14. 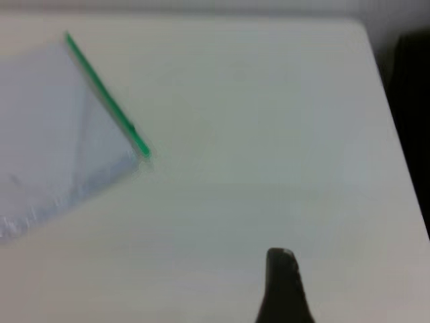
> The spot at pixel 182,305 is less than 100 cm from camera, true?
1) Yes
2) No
1
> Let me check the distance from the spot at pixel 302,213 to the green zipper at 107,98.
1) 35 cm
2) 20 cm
1
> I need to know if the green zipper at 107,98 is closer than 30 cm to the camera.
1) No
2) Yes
1
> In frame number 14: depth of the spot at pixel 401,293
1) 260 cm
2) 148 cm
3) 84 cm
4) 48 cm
4
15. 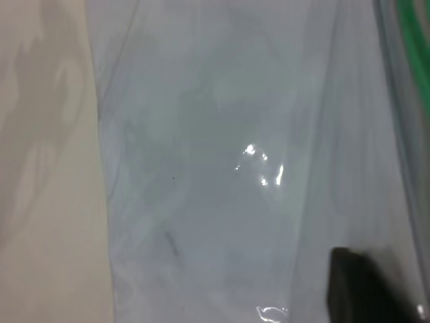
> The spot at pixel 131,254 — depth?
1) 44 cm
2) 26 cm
2
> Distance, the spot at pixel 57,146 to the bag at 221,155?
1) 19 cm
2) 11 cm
1
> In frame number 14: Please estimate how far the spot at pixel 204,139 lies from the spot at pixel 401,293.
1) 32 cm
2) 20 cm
1
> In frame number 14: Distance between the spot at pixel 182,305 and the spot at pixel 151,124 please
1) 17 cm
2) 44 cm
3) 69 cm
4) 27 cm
4
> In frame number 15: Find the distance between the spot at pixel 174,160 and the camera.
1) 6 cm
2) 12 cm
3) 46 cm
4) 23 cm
4
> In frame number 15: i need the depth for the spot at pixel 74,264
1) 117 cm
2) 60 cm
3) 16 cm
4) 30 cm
4
